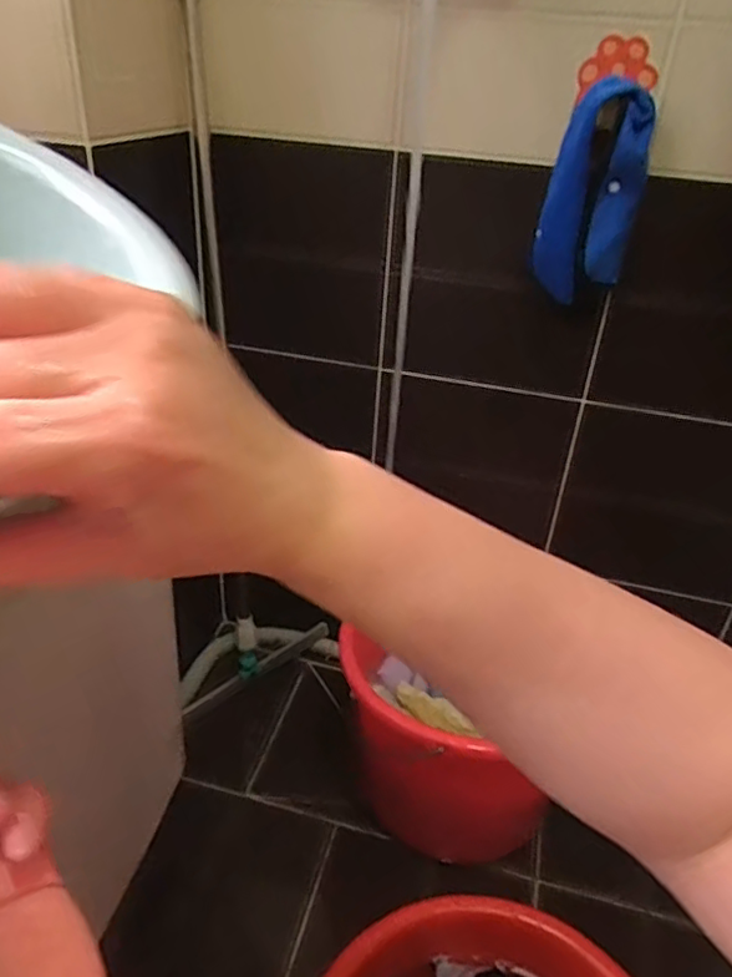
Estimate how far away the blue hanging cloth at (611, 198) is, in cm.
83.3
